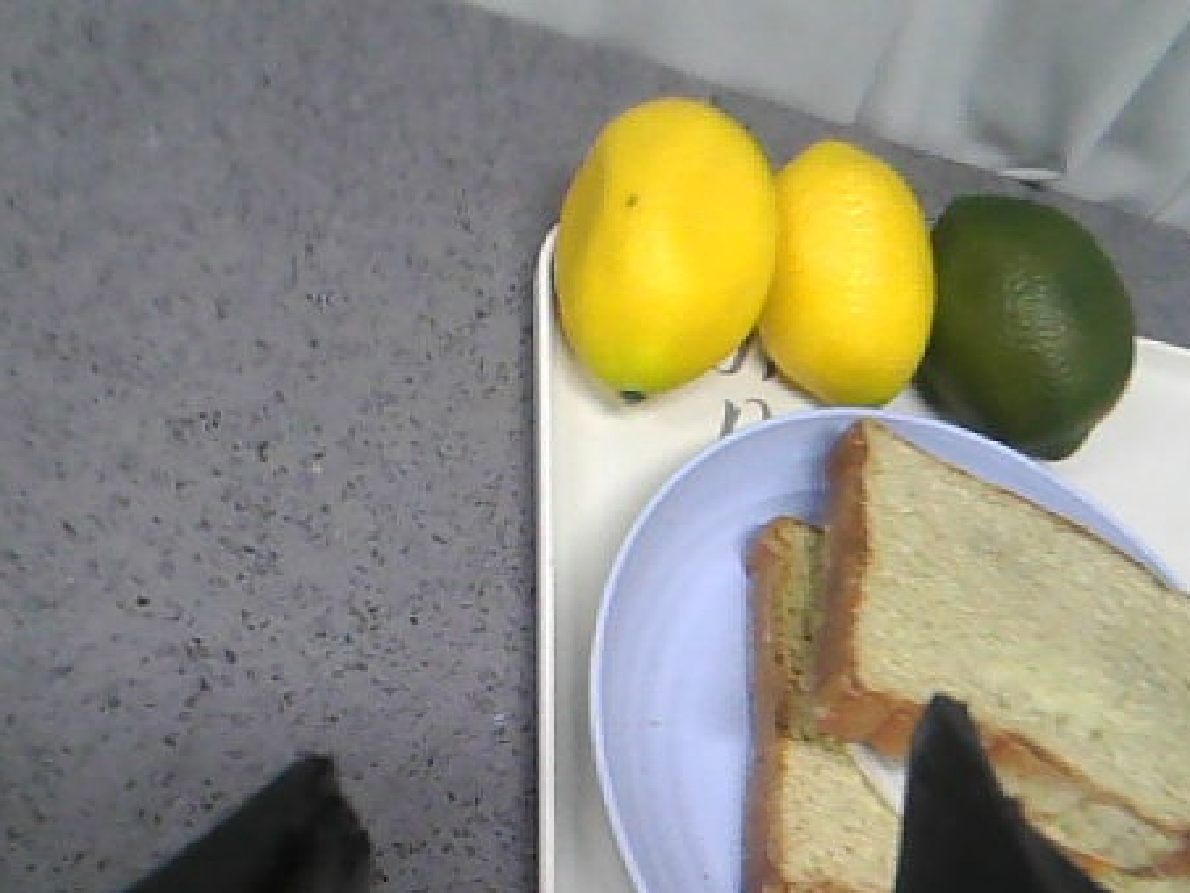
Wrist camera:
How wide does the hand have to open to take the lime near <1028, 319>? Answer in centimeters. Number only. 7
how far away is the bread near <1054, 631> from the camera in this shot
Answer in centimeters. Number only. 34
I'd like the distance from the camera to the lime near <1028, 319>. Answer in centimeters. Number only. 40
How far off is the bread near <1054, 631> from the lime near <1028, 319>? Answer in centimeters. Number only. 11
